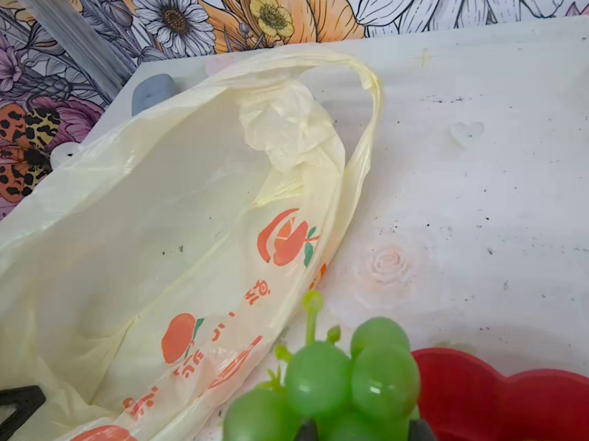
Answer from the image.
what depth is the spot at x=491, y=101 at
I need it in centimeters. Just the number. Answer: 34.6
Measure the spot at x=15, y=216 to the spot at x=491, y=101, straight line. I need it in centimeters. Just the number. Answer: 42.5
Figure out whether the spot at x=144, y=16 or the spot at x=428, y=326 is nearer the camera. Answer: spot at x=428, y=326
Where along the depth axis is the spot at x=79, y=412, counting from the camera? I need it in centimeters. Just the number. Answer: 31.7
